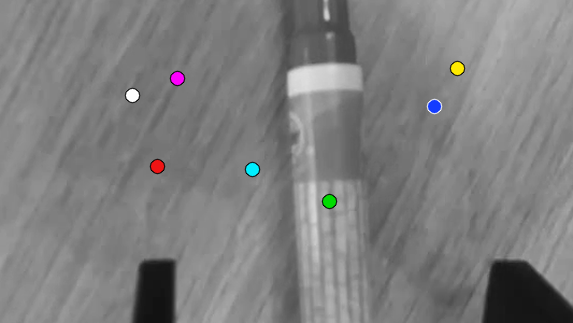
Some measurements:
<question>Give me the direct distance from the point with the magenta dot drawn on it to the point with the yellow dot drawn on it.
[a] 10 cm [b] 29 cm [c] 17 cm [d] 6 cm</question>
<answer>d</answer>
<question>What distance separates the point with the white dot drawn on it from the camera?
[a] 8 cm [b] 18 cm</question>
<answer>b</answer>
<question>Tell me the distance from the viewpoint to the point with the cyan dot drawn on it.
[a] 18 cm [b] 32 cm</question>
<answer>a</answer>
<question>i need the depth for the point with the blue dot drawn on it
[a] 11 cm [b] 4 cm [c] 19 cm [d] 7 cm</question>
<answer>c</answer>
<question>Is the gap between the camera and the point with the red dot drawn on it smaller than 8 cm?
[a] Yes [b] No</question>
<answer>b</answer>
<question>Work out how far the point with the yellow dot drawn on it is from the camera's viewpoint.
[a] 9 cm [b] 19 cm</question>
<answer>b</answer>
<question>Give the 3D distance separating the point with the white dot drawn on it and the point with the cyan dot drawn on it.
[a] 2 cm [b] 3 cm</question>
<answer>b</answer>
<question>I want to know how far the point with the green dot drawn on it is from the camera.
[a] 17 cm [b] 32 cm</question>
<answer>a</answer>
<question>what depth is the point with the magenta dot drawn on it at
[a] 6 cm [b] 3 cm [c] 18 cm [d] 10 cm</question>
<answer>c</answer>
